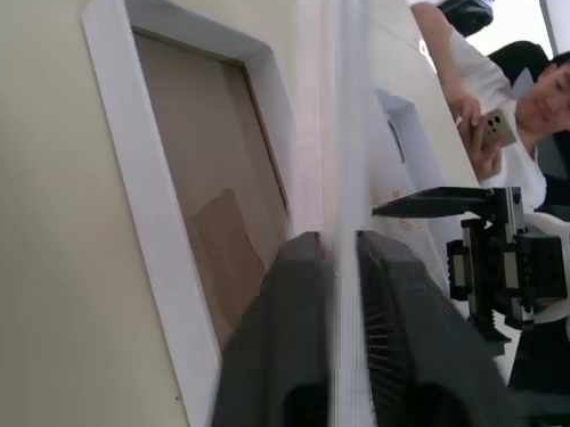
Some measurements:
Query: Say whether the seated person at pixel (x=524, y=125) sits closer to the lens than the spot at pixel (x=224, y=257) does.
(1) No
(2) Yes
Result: (1) No
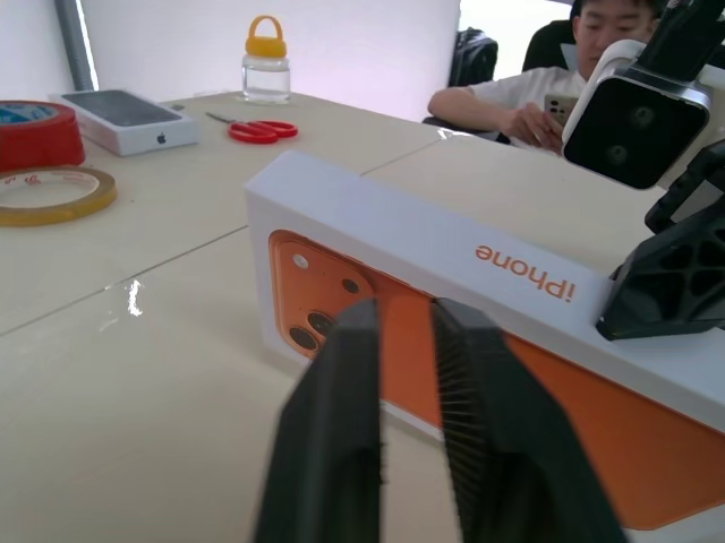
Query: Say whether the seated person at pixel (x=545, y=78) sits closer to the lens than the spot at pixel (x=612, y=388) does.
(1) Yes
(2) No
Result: (2) No
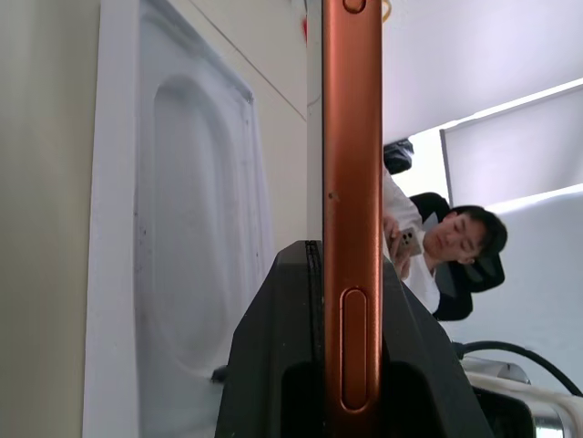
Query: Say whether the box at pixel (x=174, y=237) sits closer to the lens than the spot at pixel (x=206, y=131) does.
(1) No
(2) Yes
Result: (2) Yes
